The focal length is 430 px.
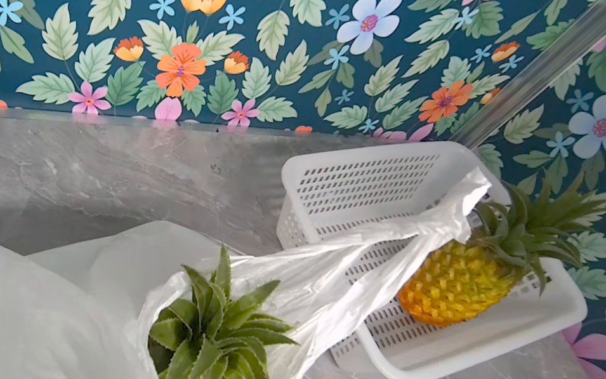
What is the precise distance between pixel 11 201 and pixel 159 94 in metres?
0.265

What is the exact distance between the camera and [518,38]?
0.827 m

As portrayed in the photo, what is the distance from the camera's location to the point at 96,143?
55.1 centimetres

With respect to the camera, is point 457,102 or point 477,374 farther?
point 457,102

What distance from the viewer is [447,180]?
754 millimetres

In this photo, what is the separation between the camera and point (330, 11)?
2.080 ft

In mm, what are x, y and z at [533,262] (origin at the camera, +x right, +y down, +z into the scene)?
(231, 76, 546)

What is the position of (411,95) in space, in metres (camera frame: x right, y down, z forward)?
(0.170, -0.148, 0.840)

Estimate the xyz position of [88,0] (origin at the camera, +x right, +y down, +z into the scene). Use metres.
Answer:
(-0.251, -0.214, 0.472)

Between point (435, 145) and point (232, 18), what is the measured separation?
1.128 ft

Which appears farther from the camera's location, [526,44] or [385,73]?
[526,44]

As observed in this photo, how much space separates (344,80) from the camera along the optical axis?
0.750 metres

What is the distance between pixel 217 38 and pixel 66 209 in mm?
297

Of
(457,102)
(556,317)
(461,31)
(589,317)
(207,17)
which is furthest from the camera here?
(457,102)

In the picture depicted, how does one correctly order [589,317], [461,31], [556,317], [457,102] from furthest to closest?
[457,102], [589,317], [461,31], [556,317]

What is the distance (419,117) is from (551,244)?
41.0 cm

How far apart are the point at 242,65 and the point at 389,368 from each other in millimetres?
422

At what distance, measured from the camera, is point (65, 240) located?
444 mm

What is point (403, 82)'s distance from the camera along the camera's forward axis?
2.649ft

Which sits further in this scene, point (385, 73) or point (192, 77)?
point (385, 73)

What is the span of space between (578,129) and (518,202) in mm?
378

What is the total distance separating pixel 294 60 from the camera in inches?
26.49

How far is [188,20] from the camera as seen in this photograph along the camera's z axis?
1.806 ft
